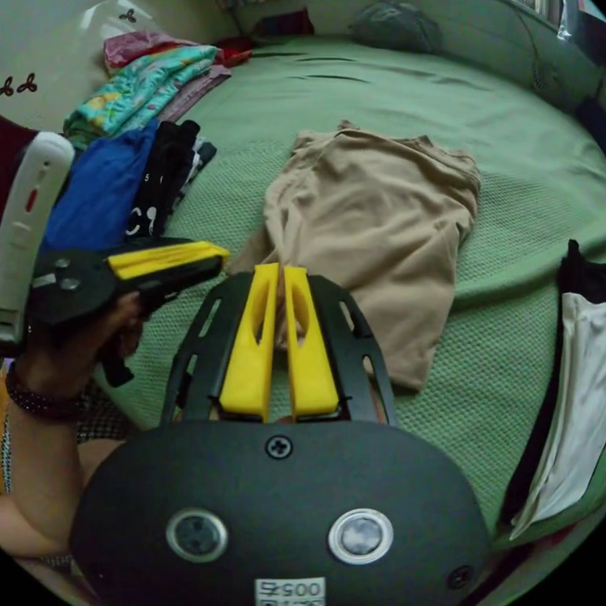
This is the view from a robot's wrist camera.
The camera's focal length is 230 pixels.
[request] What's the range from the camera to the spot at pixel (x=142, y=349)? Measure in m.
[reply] About 0.282 m
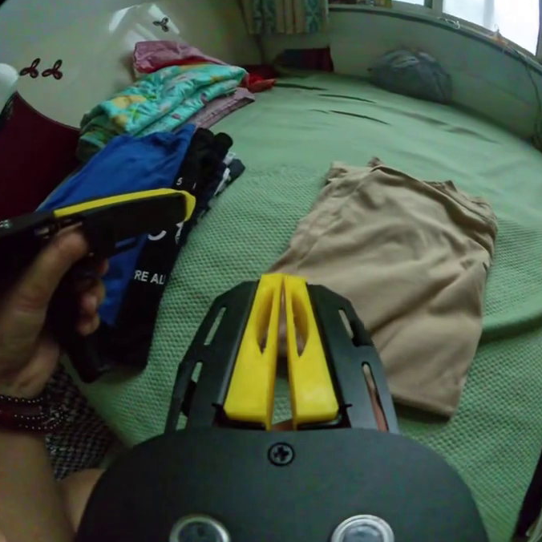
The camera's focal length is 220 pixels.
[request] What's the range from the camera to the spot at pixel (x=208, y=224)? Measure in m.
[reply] About 0.353 m
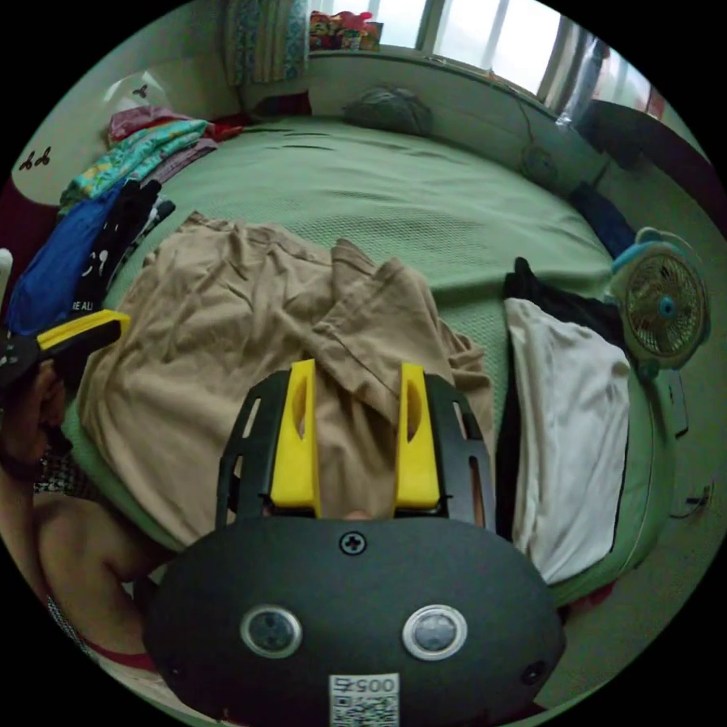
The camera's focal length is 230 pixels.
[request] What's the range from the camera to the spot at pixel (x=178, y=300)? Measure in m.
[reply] About 0.223 m
